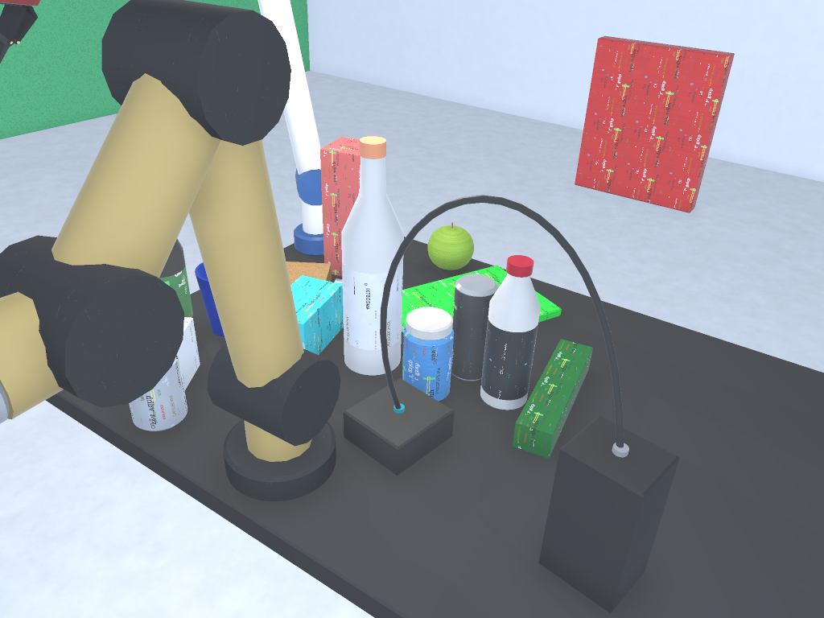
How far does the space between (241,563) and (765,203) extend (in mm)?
2785

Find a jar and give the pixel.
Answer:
(428,351)

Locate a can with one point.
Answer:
(471, 324)

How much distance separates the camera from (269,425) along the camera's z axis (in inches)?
26.09

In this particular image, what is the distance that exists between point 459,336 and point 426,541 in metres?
0.276

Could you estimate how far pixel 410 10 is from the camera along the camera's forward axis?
4.411m

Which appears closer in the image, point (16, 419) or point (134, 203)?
point (134, 203)

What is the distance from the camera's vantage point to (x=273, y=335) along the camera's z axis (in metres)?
0.627

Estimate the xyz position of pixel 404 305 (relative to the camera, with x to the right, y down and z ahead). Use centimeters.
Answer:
(-1.1, -0.5, 103.9)

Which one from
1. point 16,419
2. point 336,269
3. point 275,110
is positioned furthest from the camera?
point 16,419

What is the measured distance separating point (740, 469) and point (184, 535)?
1.099 meters

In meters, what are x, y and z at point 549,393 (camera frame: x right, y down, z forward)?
(0.163, 0.100, 0.825)

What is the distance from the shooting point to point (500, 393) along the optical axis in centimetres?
84.2

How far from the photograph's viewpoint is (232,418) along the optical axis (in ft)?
2.699

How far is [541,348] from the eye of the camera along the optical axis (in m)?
0.971

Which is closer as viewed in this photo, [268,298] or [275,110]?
[275,110]

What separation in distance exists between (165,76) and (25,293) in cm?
16.7

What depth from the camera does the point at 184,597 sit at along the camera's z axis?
1.304 m

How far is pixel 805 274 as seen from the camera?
2.532 m
